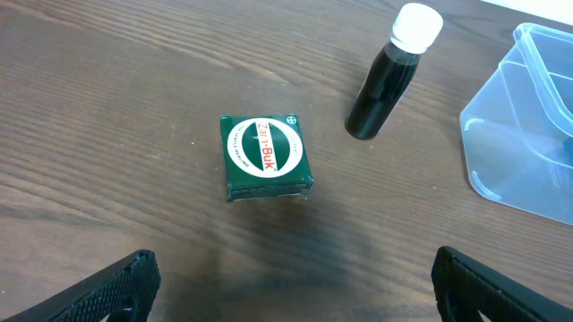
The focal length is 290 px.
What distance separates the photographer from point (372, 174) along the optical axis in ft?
0.83

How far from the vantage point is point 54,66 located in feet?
0.85

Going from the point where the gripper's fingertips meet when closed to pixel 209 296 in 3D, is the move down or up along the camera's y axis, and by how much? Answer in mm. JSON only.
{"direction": "down", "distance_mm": 50}

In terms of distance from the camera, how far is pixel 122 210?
0.651 feet

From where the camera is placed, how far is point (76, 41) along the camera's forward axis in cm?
28.3

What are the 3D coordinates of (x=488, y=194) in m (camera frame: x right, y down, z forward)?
(0.176, 0.029, 0.253)

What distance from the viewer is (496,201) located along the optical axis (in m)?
0.26

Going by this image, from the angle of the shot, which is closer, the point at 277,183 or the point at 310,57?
the point at 277,183

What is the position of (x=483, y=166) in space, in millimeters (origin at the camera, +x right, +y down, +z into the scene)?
(174, 5, 256)

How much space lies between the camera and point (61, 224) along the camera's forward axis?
0.613ft

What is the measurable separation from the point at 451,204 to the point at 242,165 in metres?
0.18

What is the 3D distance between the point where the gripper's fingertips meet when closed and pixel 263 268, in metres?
0.11

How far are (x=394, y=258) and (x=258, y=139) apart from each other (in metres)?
0.13

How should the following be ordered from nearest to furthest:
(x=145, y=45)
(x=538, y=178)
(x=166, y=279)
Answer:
(x=166, y=279) < (x=538, y=178) < (x=145, y=45)

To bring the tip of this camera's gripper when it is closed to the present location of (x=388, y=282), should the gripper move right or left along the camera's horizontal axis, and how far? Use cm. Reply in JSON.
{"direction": "right", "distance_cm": 7.1}

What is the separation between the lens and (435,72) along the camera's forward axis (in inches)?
14.05

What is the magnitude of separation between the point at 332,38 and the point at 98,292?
0.36m

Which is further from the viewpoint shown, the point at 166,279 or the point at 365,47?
the point at 365,47

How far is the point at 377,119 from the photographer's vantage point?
0.25m

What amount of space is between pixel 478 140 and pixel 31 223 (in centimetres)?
35.6

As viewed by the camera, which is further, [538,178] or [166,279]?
[538,178]

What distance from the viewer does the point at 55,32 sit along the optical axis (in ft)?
0.94

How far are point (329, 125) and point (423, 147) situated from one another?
93 millimetres

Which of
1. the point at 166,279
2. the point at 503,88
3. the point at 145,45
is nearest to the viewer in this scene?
the point at 166,279

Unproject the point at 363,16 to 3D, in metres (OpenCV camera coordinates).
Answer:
(0.106, -0.203, 0.404)

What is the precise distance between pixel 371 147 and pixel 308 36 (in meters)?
0.17

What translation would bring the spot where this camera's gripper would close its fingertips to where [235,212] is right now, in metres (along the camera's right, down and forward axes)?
(-0.037, 0.003, 0.116)
